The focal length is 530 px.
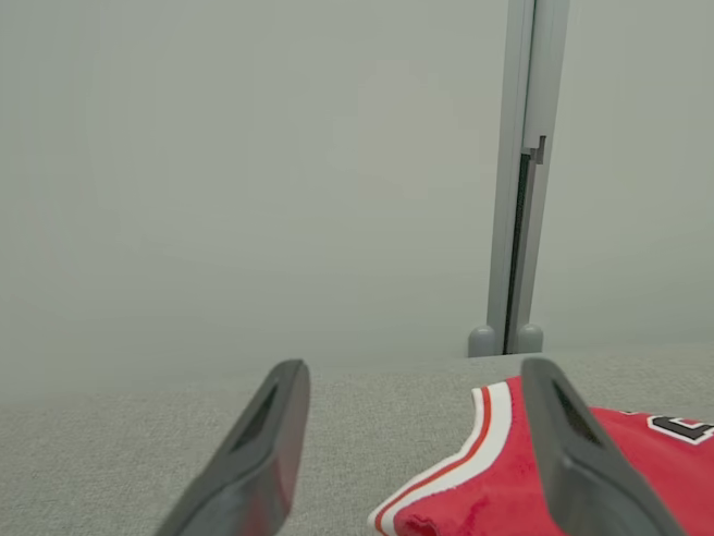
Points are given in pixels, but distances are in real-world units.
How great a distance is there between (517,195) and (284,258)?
32.5 centimetres

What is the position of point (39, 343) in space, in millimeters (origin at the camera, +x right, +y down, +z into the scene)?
(-426, 105, 763)

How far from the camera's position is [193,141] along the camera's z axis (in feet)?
2.235

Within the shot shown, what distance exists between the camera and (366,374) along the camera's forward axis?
428 mm

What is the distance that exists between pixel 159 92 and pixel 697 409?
2.080ft

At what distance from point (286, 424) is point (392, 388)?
12.52 inches

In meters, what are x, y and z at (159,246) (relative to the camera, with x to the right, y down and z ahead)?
(-0.248, -0.024, 0.723)

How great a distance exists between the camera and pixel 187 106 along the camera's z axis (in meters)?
0.668

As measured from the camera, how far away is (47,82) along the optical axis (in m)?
0.656

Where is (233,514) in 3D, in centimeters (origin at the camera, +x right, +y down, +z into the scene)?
(-1.7, 3.3, 7.1)

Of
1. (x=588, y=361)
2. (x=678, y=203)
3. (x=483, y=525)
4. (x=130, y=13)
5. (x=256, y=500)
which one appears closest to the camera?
(x=256, y=500)

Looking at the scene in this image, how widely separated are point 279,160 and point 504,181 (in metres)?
0.288

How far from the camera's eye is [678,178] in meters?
0.699

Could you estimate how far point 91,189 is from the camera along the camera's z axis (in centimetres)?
69.7

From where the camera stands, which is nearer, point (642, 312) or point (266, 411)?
point (266, 411)

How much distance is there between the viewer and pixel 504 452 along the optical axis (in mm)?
212

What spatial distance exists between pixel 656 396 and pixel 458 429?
153 millimetres

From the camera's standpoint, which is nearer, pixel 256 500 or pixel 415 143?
pixel 256 500

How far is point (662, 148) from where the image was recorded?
27.04 inches

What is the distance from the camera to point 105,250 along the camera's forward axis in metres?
0.722

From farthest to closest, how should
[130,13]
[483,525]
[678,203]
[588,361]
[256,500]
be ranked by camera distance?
[678,203]
[130,13]
[588,361]
[483,525]
[256,500]

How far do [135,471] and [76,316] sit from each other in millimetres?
491
